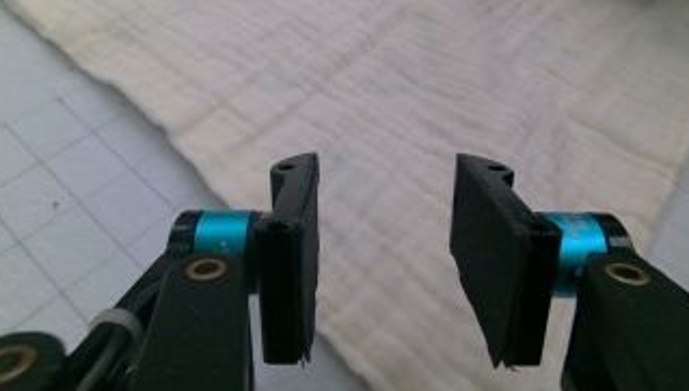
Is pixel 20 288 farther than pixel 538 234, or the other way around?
pixel 20 288

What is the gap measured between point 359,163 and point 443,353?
0.237 ft

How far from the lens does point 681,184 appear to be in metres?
0.186

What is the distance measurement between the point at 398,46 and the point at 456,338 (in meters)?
0.136

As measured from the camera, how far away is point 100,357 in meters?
0.060

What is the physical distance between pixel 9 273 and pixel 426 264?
4.94 inches

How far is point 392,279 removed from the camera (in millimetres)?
149

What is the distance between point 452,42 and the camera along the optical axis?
0.225 metres

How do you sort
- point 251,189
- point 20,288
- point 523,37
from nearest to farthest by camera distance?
point 20,288
point 251,189
point 523,37

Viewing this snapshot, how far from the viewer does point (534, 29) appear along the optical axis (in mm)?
239

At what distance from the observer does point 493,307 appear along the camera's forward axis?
8.2cm

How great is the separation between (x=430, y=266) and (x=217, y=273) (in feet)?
0.317

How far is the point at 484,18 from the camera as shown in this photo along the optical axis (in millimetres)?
240

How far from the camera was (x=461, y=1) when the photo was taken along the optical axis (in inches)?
9.71

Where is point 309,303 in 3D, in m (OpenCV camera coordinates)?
(-0.006, 0.019, 0.083)

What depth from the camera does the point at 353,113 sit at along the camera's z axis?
18.9 centimetres

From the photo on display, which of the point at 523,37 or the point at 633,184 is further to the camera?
the point at 523,37

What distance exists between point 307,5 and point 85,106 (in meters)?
0.114

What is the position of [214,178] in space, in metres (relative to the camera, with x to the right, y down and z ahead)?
(-0.045, -0.006, 0.164)

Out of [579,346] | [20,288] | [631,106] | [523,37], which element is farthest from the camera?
[523,37]

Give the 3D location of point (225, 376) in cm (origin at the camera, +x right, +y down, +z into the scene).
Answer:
(-1.3, 2.0, 5.2)

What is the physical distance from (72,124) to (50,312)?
0.239 ft

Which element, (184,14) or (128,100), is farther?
(184,14)
